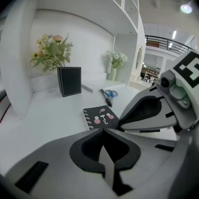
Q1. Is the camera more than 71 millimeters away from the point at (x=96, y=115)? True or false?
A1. true

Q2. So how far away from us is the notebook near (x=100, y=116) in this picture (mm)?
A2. 151 millimeters.

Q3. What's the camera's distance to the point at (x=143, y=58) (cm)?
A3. The point at (x=143, y=58) sits about 142.3 centimeters away.

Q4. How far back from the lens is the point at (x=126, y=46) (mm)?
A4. It's 407 millimeters away.

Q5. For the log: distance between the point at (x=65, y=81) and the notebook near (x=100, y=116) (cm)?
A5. It's about 18.4 centimeters.

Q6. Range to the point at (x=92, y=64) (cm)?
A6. I'd estimate 45.2 centimeters.

